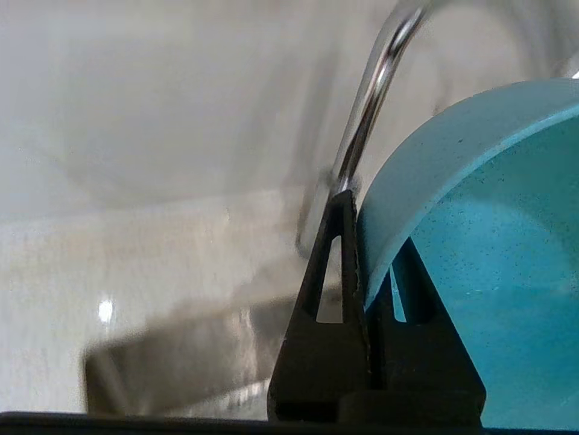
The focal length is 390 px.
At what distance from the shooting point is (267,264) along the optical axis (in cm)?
45.4

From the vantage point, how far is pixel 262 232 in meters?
0.49

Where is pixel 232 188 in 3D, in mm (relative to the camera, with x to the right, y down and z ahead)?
(-65, -33, 461)

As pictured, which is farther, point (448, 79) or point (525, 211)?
point (448, 79)

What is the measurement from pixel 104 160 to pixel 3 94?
89mm

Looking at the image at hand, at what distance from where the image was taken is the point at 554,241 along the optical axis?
0.15m

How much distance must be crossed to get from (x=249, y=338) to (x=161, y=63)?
0.932 feet

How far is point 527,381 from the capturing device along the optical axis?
0.465 feet

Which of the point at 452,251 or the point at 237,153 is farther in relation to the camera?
the point at 237,153

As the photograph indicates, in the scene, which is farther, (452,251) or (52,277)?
(52,277)

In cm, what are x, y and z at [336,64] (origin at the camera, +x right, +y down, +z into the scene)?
(4.9, -15.8, 40.6)

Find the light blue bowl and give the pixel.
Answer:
[535, 260]

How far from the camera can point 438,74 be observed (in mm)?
457

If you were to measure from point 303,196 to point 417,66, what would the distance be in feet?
0.67

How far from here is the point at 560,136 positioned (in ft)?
0.41

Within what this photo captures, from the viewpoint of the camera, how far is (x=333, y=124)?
458mm

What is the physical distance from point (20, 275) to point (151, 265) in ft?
0.39

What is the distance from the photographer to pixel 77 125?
1.158 feet
